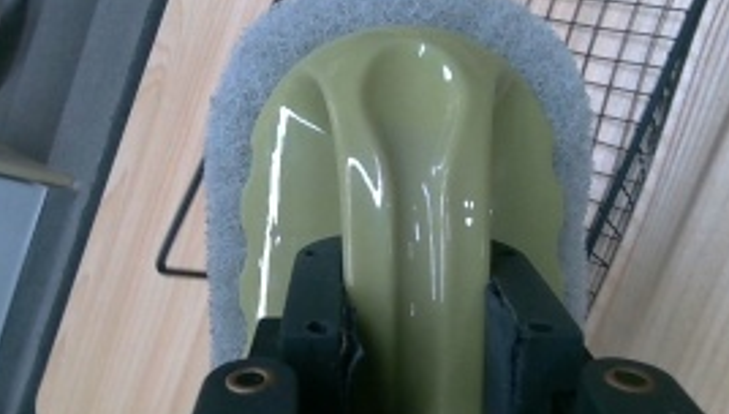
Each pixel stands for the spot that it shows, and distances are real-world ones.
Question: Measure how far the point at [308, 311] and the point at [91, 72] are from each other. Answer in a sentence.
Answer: The real-world distance between the point at [308, 311] and the point at [91, 72] is approximately 60.4 inches.

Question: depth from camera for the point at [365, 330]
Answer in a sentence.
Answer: The image puts the point at [365, 330] at a depth of 3.3 inches.

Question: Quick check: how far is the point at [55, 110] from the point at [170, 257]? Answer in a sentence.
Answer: The estimated distance from the point at [170, 257] to the point at [55, 110] is 50.3 inches.

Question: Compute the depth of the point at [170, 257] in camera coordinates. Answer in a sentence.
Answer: The point at [170, 257] has a depth from the camera of 15.9 inches.

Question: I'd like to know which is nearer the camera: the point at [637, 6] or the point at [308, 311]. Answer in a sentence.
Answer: Checking the point at [637, 6] against the point at [308, 311], the one with less depth is the point at [308, 311].

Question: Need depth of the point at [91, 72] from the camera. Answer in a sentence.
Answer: The point at [91, 72] lies at roughly 56.1 inches from the camera.

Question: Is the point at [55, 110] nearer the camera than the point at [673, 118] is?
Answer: No.

